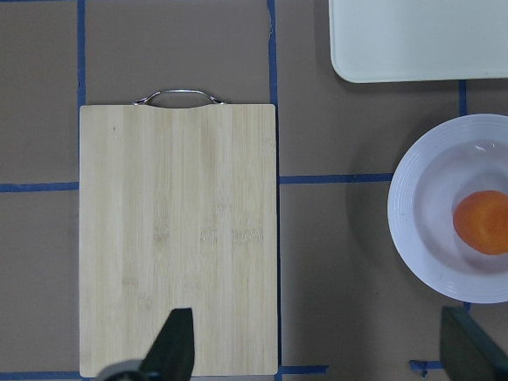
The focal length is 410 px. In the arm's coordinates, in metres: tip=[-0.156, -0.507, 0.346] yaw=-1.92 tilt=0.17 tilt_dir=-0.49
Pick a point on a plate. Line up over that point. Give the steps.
Plate: at (475, 153)
Spot straight below the gripper: (288, 234)
Offset right in the image ≈ 0.232 m
Offset up in the image ≈ 0.097 m
Image right, in the arm's axes = (cos(yaw), sin(yaw)) = (cos(-1.92), sin(-1.92)) = (-0.342, -0.940)
Image up, in the arm's axes = (-sin(yaw), cos(yaw)) = (0.940, -0.342)
Move = offset right × image right + offset up × image up = 0.232 × (-0.342, -0.940) + 0.097 × (0.940, -0.342) = (0.012, -0.251) m
Target = tip + move = (-0.156, -0.507) + (0.012, -0.251) = (-0.144, -0.758) m
Length of the move = √(0.012² + (-0.251)²) = 0.251 m
Lined up before moving (within 0.02 m)? 0.251 ≥ 0.02, so no
